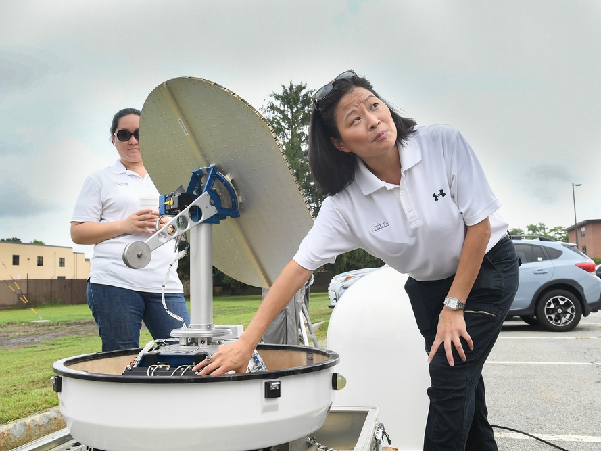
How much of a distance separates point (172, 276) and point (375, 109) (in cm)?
137

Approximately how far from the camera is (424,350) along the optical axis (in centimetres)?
295

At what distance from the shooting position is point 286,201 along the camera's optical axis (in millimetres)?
2055

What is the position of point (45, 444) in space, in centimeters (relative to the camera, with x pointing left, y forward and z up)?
(88, 179, -76)

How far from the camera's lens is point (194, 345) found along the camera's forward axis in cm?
185

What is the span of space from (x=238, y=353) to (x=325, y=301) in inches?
846

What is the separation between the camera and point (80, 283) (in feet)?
113

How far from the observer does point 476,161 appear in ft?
6.37

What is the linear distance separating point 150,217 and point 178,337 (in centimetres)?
77

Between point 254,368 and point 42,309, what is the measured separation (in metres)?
29.4

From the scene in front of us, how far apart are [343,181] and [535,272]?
8.84 metres

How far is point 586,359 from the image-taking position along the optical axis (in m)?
6.65

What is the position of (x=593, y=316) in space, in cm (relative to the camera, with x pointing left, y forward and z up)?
(-734, 1299, -229)

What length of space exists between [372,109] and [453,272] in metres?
0.73

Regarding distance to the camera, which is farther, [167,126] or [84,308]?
[84,308]

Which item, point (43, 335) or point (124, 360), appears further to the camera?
point (43, 335)

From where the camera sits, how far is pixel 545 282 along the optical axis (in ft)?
31.7

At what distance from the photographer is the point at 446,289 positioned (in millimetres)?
2133

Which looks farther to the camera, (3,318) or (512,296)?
(3,318)

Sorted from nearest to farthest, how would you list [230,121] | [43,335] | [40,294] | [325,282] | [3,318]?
[230,121], [43,335], [3,318], [40,294], [325,282]

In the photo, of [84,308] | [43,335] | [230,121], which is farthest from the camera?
[84,308]

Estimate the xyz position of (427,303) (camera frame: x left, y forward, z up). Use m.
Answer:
(-0.54, 2.21, -0.33)

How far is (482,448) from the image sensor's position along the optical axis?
7.79ft
